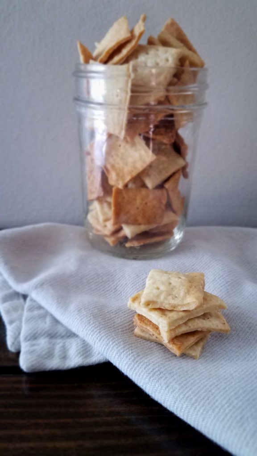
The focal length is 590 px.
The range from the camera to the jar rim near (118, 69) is 35.6 centimetres.
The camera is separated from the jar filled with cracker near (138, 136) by 37.3 centimetres.
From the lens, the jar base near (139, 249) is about 40.0 centimetres away.
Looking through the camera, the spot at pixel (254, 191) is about 47.9 centimetres away.
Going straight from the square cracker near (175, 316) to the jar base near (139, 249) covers 10.9 centimetres.
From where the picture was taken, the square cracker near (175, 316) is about 29.6 centimetres away.
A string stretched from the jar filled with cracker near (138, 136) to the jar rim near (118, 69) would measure 4.4 centimetres.
